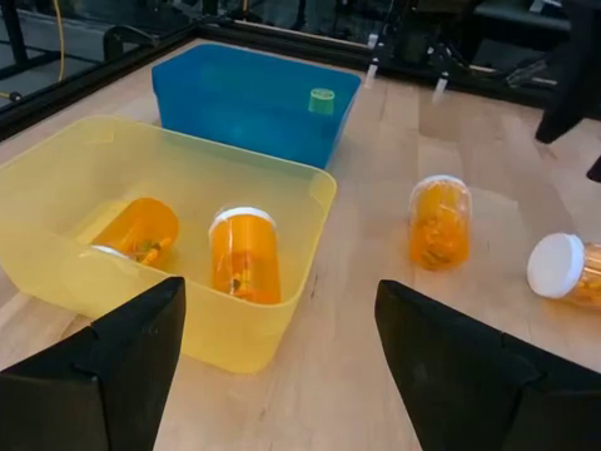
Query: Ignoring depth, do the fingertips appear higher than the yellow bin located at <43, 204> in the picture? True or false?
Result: False
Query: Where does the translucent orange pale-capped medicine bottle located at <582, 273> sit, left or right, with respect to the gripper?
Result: Right
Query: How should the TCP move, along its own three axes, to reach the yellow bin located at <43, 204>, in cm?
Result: Left by 14.4 centimeters, down by 2.0 centimeters and forward by 15.8 centimeters
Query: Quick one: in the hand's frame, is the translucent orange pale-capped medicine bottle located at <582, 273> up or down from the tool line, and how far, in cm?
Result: Down by 6.5 centimeters
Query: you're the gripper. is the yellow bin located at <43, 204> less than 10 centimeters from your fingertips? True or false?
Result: False
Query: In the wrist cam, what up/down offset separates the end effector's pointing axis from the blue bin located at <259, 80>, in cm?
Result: Up by 5.7 centimeters
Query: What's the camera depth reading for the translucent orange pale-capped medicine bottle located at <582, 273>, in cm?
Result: 27.0 centimeters
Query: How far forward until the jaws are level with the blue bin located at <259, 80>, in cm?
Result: 39.9 centimeters
